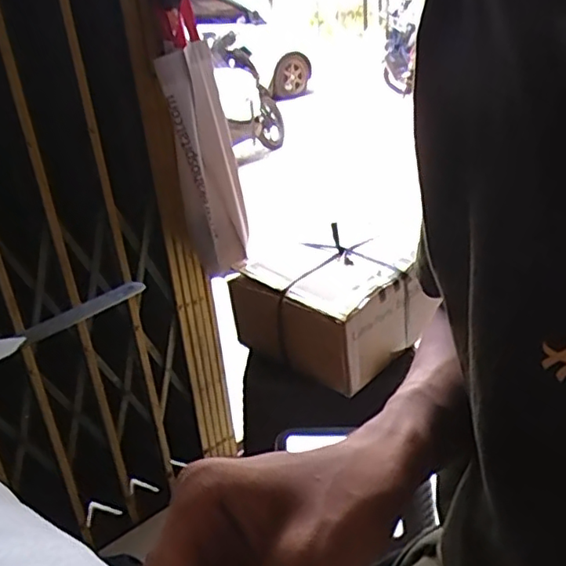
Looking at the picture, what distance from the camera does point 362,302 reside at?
0.840 meters

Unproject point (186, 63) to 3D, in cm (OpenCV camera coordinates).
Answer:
(-15.0, -34.1, 93.3)

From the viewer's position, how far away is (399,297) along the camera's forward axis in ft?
2.928

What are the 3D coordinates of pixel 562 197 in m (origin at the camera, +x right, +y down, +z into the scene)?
(0.995, -0.303, 2.144)

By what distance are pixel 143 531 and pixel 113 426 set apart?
21.7cm

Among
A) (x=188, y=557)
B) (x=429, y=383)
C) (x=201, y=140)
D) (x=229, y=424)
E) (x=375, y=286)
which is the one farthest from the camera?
(x=229, y=424)

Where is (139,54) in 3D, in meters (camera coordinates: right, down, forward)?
(-0.241, -0.383, 1.010)

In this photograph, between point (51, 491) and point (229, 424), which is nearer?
point (51, 491)

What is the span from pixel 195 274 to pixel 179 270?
0.165ft

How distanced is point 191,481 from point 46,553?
19.0 centimetres

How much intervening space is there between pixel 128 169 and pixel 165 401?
48.3cm

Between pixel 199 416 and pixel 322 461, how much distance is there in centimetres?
114.5

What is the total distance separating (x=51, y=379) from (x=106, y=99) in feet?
1.601

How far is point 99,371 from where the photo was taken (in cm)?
111.9

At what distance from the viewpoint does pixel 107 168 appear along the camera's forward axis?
105.1 centimetres

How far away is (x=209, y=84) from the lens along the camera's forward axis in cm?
102.8

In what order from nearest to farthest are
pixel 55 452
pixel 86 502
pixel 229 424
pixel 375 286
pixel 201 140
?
pixel 375 286 < pixel 201 140 < pixel 55 452 < pixel 86 502 < pixel 229 424

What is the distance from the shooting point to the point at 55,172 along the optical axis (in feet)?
3.450

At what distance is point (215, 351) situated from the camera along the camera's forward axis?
1320 millimetres

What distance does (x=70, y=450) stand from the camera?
116.6 cm

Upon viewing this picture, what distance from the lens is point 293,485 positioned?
0.224 meters

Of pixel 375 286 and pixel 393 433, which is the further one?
pixel 375 286

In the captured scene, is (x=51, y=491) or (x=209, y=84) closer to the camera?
(x=209, y=84)
